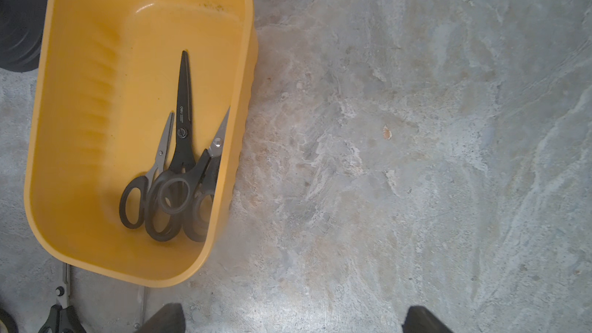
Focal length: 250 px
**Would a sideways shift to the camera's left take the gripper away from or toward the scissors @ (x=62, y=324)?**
toward

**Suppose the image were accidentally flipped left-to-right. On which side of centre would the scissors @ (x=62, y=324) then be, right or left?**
right

